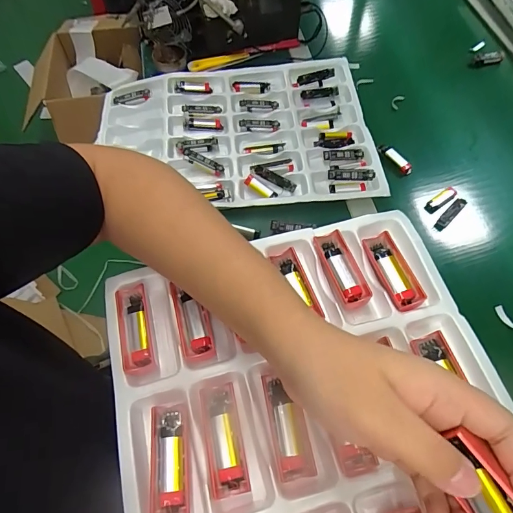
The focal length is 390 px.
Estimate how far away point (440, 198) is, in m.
0.599
